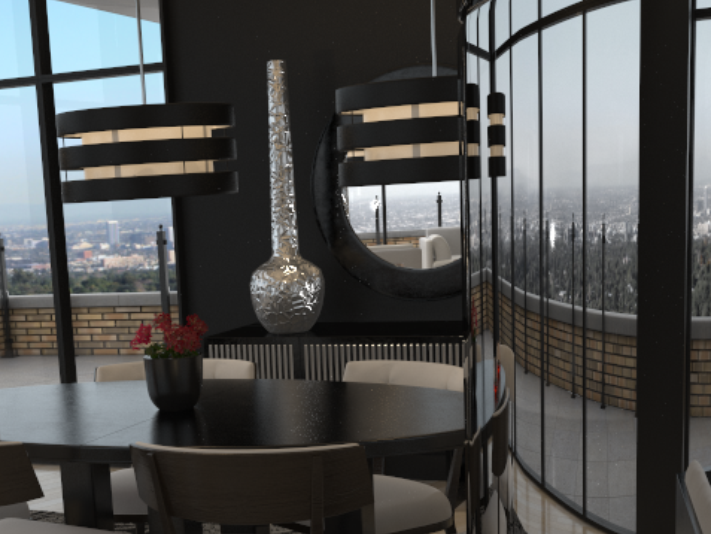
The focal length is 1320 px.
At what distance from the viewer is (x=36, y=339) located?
23.1 feet

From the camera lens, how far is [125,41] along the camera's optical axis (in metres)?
6.73

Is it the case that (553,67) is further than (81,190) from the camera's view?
No

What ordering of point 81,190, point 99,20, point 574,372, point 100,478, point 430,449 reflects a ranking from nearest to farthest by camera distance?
point 574,372 → point 430,449 → point 81,190 → point 100,478 → point 99,20

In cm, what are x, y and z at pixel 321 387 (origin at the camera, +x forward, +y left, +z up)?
(438, 11, -40)

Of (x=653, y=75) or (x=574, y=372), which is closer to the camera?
(x=653, y=75)

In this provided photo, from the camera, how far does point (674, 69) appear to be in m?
0.29

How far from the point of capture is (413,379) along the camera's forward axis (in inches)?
181

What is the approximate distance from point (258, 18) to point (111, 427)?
10.4ft

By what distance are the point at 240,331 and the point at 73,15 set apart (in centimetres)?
190

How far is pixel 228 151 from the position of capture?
3.96 meters

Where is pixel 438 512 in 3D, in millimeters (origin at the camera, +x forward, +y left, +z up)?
(4277, -275, -796)

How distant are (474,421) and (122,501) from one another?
165 inches

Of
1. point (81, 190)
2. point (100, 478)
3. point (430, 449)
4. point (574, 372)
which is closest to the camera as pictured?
point (574, 372)

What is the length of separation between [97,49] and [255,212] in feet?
3.87

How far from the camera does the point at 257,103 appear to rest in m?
6.52

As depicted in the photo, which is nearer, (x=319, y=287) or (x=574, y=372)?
(x=574, y=372)

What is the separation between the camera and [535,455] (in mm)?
352

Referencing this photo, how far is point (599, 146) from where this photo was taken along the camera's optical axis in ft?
1.03

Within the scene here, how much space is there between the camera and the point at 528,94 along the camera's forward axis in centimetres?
35

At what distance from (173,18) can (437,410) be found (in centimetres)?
343

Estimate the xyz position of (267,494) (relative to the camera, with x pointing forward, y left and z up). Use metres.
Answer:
(3.19, 0.21, -0.55)

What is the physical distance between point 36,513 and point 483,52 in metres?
5.77
